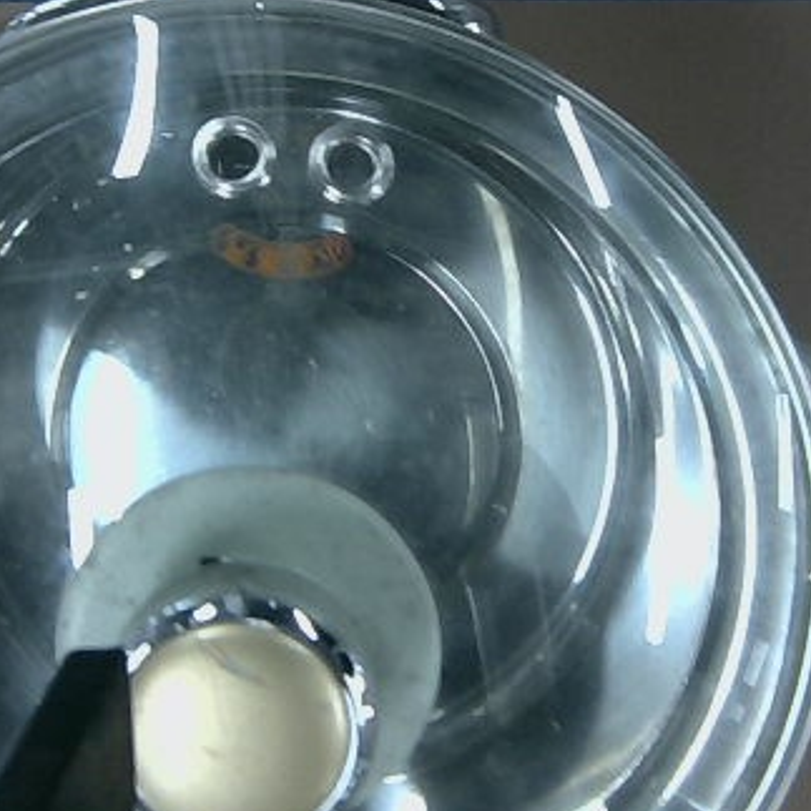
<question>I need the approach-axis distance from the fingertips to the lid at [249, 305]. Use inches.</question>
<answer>About 6.7 in.</answer>
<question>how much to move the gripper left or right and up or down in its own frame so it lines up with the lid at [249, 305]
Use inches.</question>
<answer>Left: 2.1 in and up: 1.0 in.</answer>
